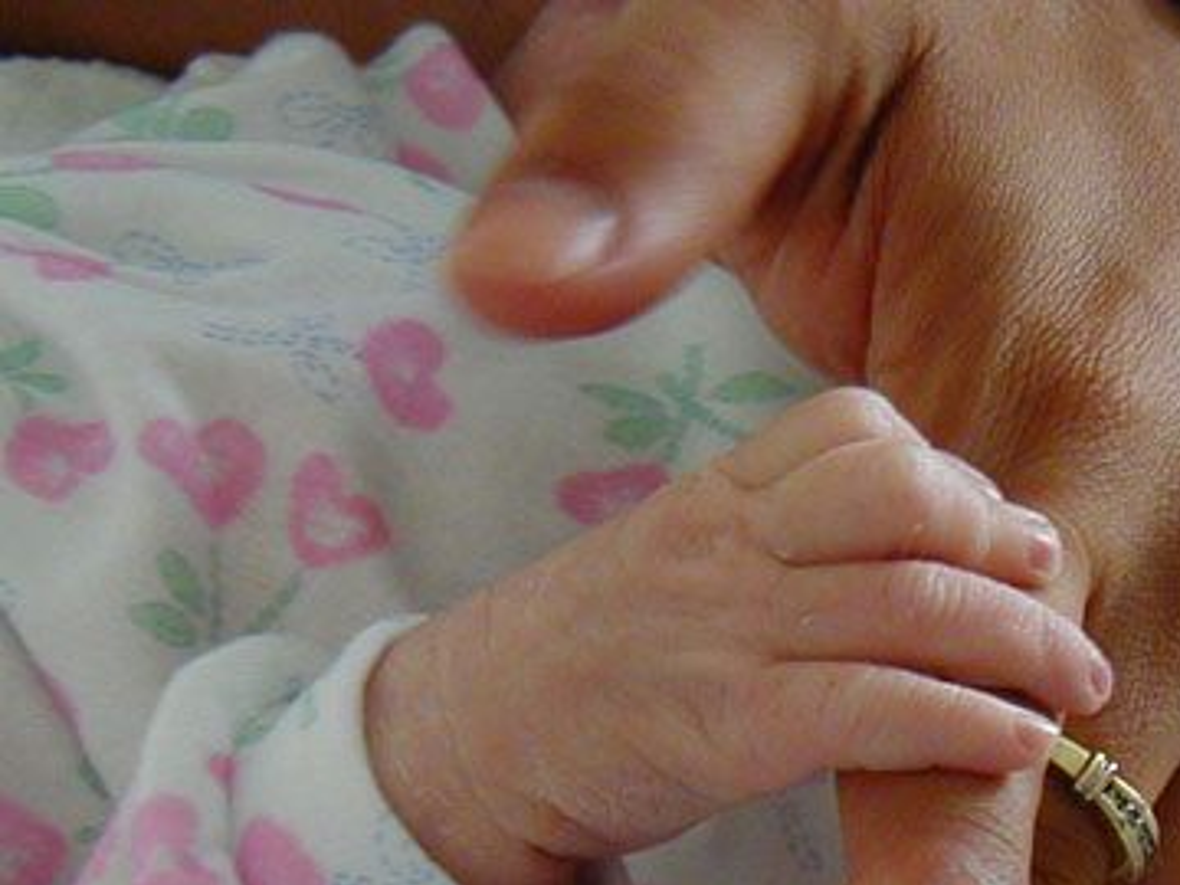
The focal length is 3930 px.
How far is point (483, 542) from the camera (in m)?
0.488
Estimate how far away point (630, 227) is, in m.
0.391
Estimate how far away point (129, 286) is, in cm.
49.9
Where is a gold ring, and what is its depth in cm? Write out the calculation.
Position in the image: (1112, 804)
Opposite edges: (1063, 735), (1148, 866)
Apparent size = √((1148 − 1063)² + (866 − 735)²) = 156 px
True size ≈ 1.7 cm
Depth = focal length × true size ÷ apparent size = 3930 × 1.7 ÷ 156 = 42.8 cm
